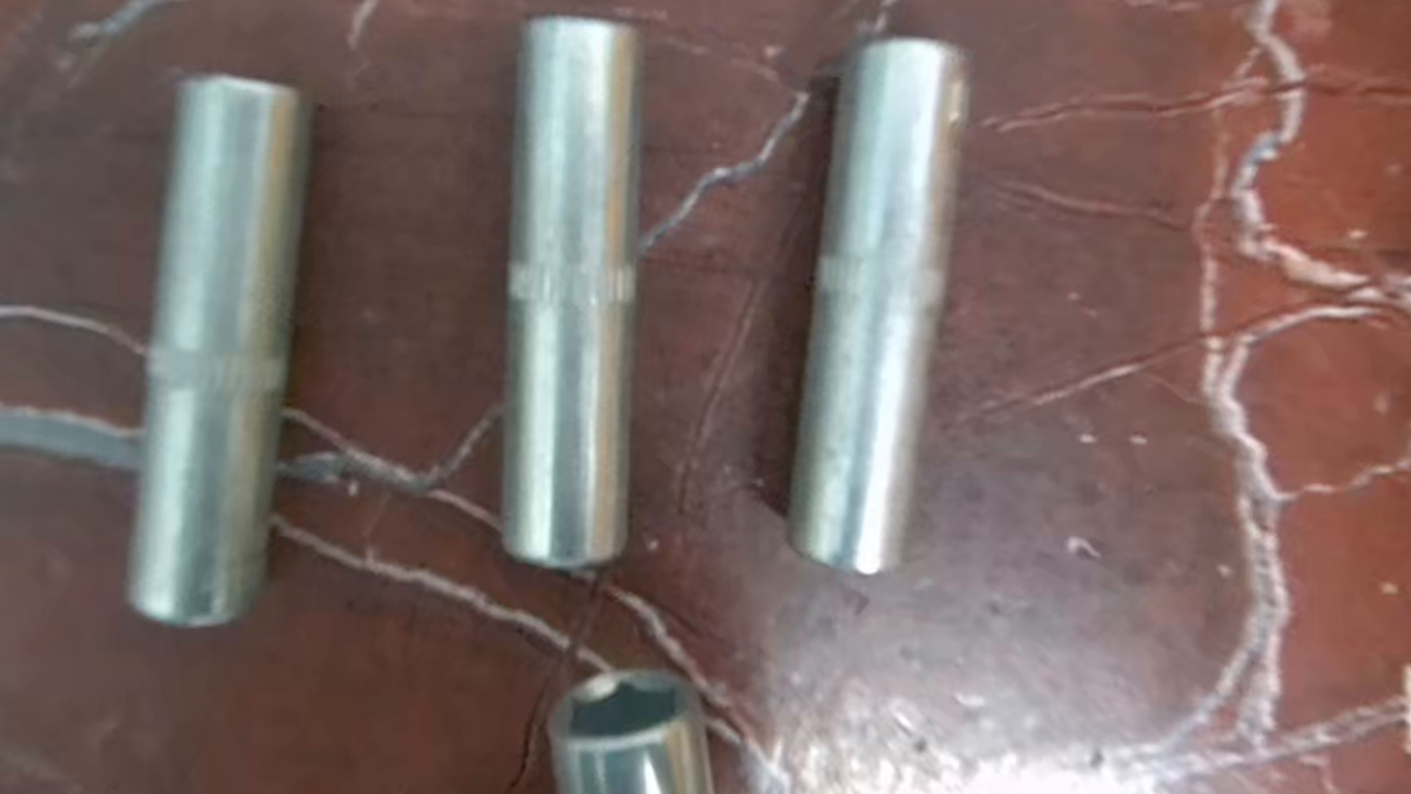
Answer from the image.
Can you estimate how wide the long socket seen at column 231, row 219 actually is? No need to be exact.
approx. 12 mm
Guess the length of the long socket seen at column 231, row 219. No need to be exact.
approx. 45 mm
